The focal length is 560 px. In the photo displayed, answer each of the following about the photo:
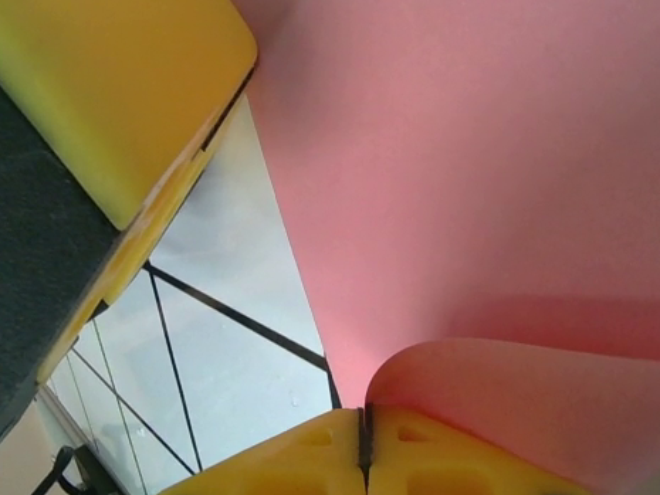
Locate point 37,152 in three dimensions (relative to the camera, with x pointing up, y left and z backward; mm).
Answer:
(11, 34, -66)

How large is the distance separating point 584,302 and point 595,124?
24 mm

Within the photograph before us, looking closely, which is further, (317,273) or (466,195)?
(317,273)

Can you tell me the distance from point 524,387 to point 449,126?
0.124ft

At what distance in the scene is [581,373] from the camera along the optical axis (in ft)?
0.234

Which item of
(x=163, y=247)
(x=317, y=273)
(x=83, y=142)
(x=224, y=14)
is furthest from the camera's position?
(x=163, y=247)

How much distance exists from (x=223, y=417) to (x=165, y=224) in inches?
3.59

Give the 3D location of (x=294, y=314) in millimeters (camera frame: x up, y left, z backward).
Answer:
(-16, 8, -134)

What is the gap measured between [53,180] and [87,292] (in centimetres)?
1.5

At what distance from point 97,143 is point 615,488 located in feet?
0.268

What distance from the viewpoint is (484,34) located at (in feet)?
0.230

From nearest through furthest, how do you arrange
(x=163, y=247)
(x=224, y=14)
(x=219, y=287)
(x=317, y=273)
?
(x=224, y=14)
(x=317, y=273)
(x=219, y=287)
(x=163, y=247)

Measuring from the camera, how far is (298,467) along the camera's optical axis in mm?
71

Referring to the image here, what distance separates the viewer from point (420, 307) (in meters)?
0.097

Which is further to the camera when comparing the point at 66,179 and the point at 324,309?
the point at 324,309

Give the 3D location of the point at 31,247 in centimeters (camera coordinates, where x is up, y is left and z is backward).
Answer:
(0.0, 3.5, -6.8)

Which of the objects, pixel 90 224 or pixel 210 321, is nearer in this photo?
pixel 90 224

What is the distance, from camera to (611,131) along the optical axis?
0.202 ft

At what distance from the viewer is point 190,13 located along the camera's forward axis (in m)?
0.085

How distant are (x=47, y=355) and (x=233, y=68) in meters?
0.050

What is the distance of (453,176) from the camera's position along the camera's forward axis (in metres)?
0.082

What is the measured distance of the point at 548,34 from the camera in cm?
6.3

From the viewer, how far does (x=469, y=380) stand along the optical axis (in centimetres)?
7.9
